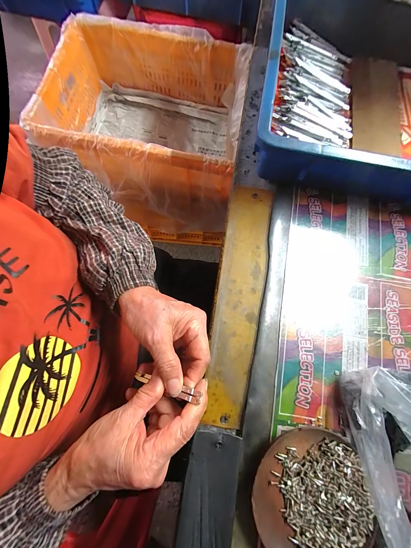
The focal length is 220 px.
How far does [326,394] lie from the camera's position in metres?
0.247

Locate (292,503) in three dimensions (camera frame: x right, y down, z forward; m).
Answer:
(0.081, 0.216, 0.211)

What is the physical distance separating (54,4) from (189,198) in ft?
1.945

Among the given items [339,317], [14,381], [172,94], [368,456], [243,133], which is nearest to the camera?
[14,381]

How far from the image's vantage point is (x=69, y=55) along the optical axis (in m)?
0.543

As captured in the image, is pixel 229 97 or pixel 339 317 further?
pixel 229 97

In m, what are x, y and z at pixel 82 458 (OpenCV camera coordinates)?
(-0.102, 0.154, 0.186)

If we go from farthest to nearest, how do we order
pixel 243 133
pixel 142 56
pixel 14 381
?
pixel 142 56
pixel 243 133
pixel 14 381

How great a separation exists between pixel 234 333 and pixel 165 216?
48.0cm

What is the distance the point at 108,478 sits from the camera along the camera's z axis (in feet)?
0.581

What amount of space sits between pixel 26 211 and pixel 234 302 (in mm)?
241

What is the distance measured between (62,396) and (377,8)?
0.614m

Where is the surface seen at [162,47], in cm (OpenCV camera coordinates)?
(-10.9, -57.1, 56.5)

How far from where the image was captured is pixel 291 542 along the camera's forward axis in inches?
8.08

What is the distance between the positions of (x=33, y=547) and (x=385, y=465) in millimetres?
313

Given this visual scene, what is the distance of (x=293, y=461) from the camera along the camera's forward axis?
8.65 inches

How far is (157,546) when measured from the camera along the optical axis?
0.716 meters

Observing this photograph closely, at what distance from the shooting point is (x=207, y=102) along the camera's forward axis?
658mm

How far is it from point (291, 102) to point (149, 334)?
360 millimetres

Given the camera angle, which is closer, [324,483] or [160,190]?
[324,483]

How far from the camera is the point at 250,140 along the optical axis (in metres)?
0.330

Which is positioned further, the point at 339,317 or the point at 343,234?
the point at 343,234

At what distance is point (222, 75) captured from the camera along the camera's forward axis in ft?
1.917
